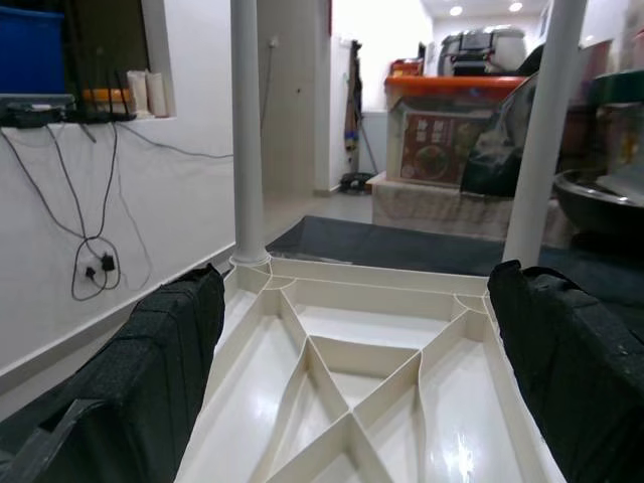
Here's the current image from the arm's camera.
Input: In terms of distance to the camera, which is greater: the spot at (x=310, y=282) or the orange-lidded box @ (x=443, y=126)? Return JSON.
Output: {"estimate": "orange-lidded box @ (x=443, y=126)"}
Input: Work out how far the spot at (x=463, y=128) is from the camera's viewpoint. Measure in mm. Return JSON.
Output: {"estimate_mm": 1010}
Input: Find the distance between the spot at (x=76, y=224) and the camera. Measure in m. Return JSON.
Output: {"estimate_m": 1.414}
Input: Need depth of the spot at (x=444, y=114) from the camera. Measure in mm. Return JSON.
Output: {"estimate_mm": 1019}
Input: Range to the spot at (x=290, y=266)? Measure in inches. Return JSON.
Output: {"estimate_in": 19.5}
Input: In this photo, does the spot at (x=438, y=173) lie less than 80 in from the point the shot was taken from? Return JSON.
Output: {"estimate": true}
